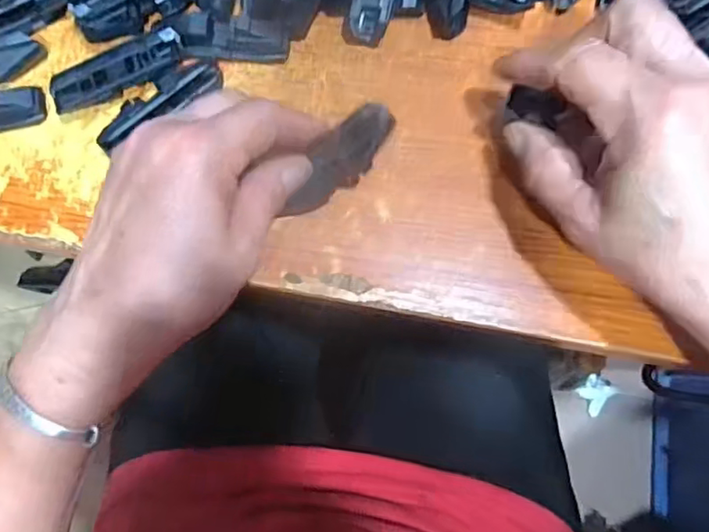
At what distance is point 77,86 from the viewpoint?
294 mm

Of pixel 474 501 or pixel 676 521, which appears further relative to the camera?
pixel 676 521

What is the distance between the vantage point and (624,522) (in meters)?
0.876

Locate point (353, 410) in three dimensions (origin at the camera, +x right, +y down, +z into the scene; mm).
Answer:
(-2, 125, 516)

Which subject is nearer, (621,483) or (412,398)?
(412,398)

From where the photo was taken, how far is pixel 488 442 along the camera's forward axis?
0.490 metres

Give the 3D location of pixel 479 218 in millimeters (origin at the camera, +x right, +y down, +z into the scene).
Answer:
(62, -24, 306)

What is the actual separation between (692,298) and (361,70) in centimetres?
18.7

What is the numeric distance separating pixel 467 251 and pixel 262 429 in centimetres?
28.8

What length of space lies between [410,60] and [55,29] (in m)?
0.196

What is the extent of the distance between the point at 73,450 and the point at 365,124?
0.616ft

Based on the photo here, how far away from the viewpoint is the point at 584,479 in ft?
2.910

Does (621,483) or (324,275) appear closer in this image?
(324,275)

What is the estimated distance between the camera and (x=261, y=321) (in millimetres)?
500

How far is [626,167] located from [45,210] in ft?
0.884

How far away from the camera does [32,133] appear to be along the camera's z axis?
30.1cm

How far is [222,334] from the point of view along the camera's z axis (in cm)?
49.1

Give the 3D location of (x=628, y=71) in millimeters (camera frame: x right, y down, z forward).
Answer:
(98, -70, 226)

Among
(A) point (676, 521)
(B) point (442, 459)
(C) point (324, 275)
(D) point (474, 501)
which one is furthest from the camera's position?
(A) point (676, 521)

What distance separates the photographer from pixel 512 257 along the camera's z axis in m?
0.303

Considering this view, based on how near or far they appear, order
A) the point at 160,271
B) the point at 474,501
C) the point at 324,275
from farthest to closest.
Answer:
1. the point at 474,501
2. the point at 324,275
3. the point at 160,271

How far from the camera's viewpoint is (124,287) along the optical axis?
20.6cm
